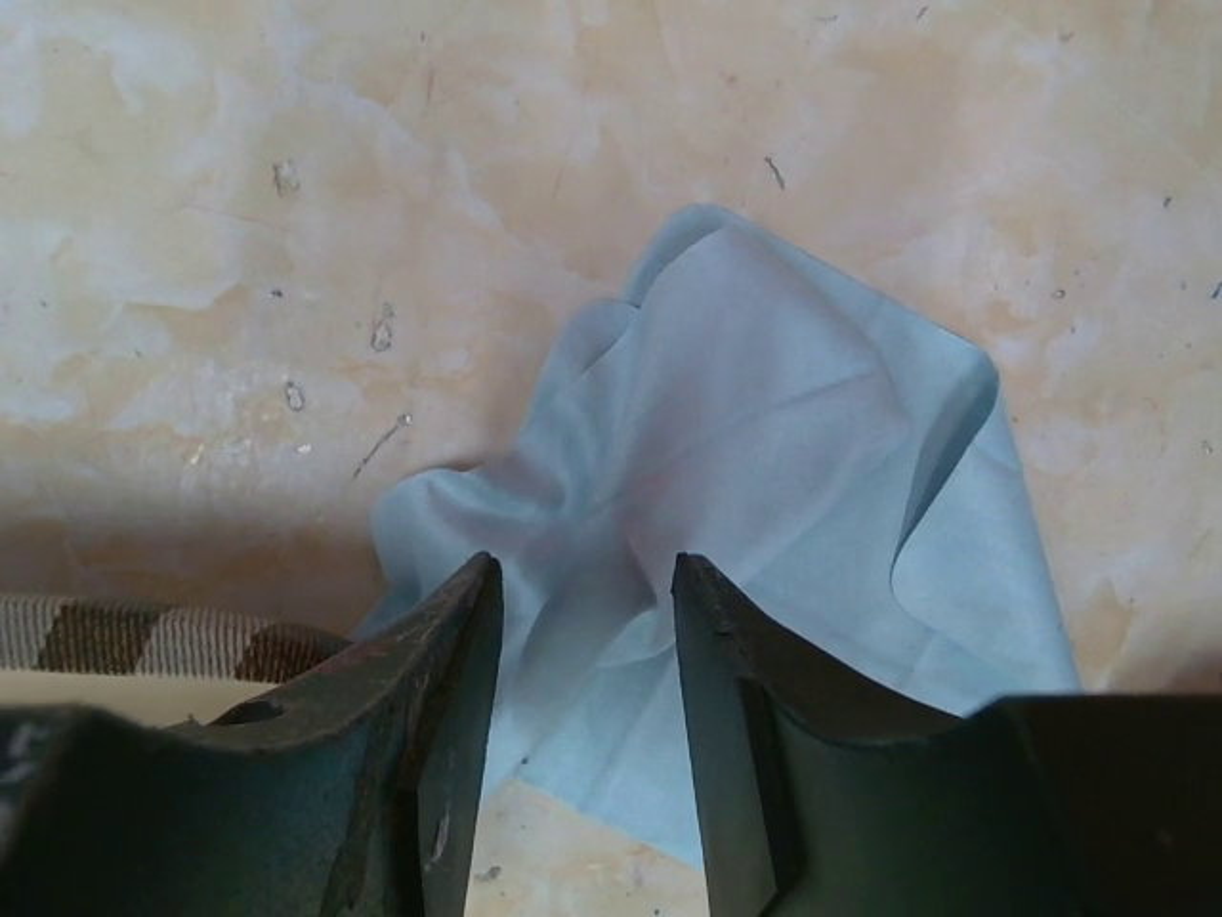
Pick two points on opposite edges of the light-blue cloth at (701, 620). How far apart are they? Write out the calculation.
Actual span ≈ 14.0 cm
Edges: (534, 782), (979, 352)
Span in the image = √((979 - 534)² + (782 - 352)²) = 619 px
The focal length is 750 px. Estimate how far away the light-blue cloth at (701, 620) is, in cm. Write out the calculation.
Depth = focal length × actual span / span in the image = 750 × 14.0 / 619 = 17.0 cm
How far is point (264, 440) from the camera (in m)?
0.168
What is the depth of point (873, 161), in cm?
15.8
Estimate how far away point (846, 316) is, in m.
0.161
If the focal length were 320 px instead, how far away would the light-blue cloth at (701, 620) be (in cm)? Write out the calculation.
Depth = focal length × actual span / span in the image = 320 × 14.0 / 619 = 7.2 cm
